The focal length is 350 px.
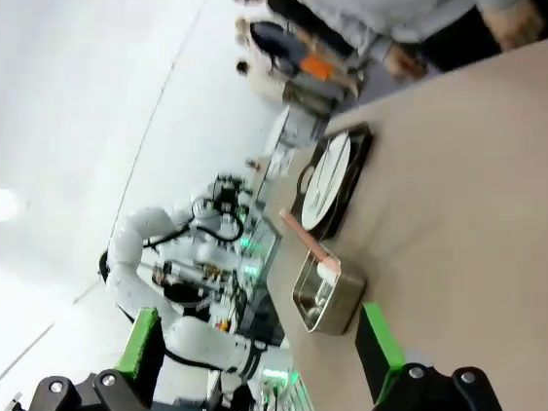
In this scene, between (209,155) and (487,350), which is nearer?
(487,350)

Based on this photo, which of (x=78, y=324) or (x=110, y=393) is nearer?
(x=110, y=393)

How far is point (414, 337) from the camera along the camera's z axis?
380 millimetres

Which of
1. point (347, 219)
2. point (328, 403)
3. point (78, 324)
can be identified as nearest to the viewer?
point (328, 403)

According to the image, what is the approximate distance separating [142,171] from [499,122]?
14.658 ft

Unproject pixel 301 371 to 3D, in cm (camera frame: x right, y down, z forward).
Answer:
(5.4, 31.9, 62.9)

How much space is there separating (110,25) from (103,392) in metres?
4.82

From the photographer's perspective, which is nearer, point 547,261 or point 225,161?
point 547,261

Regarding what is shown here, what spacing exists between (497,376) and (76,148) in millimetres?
4733

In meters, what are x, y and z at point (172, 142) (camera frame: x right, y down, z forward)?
(-1.293, -0.812, 4.369)

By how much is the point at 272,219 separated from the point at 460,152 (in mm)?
2104

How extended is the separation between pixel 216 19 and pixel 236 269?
11.404ft

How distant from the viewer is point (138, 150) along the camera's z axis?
4.25 metres

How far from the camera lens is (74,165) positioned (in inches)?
159.16

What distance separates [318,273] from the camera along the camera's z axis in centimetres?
69.5

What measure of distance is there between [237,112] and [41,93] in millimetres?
2637

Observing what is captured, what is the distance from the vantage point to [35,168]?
387.4 cm

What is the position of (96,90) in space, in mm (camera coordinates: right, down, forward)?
(-2218, -1475, 3920)

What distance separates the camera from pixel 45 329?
3.12 m

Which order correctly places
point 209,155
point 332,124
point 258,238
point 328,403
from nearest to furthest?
1. point 328,403
2. point 332,124
3. point 258,238
4. point 209,155

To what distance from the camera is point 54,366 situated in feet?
8.92

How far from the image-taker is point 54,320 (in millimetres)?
3331

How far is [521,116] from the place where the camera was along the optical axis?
32.3 centimetres
